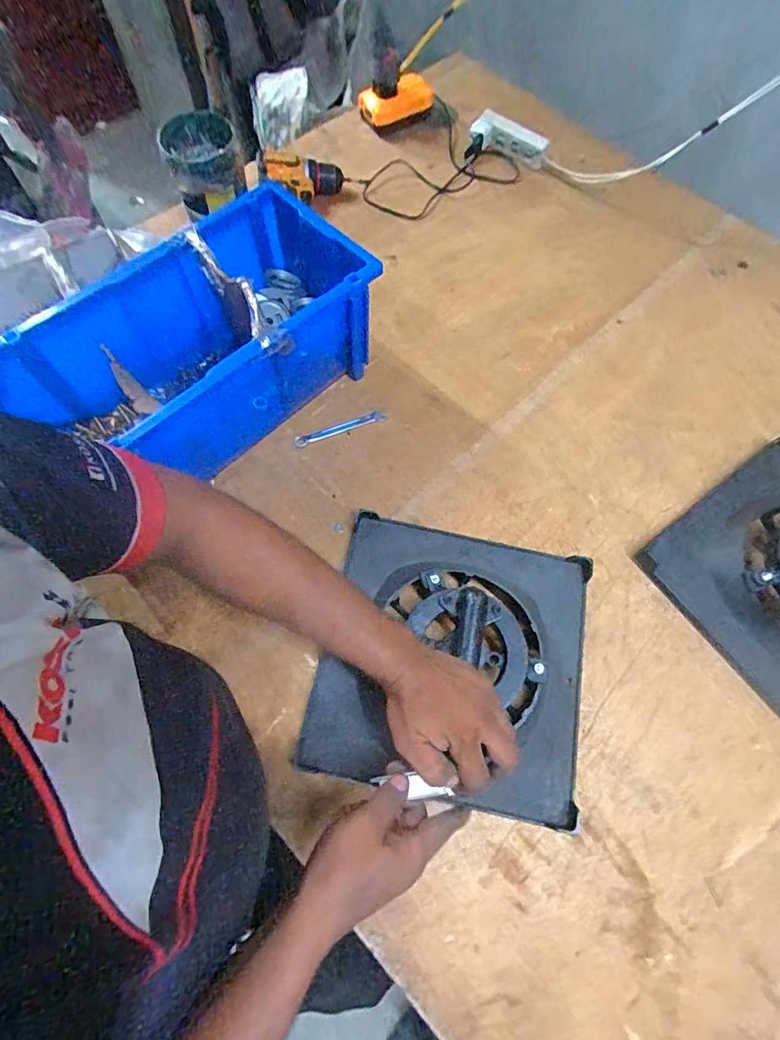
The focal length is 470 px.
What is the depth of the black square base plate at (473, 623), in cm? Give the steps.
Opposite edges: (316, 666), (579, 727)
True span across the view ≈ 29.2 cm
Span in pixels = √((579 − 316)² + (727 − 666)²) = 270 px
Distance from the camera = focal length × true span ÷ span in pixels = 470 × 29.2 ÷ 270 = 50.8 cm
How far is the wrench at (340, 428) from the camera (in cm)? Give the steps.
Opposite edges: (294, 444), (384, 415)
True span across the view ≈ 13.3 cm
Span in pixels = √((384 − 294)² + (444 − 415)²) = 95 px
Distance from the camera = focal length × true span ÷ span in pixels = 470 × 13.3 ÷ 95 = 65.8 cm
